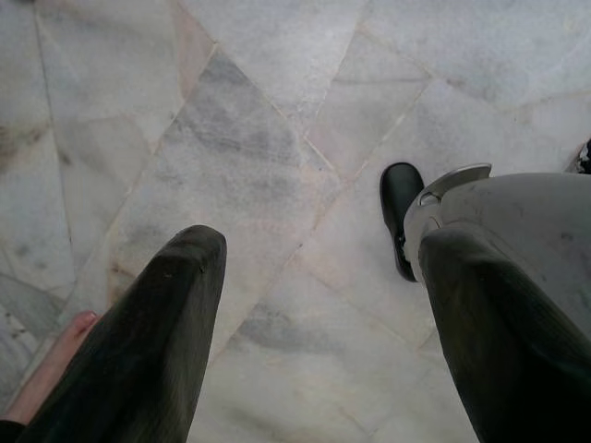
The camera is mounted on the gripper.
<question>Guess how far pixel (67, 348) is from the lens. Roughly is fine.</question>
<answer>~63 cm.</answer>
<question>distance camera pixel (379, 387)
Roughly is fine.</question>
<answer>~68 cm.</answer>
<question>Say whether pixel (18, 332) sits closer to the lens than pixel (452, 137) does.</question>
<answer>No.</answer>
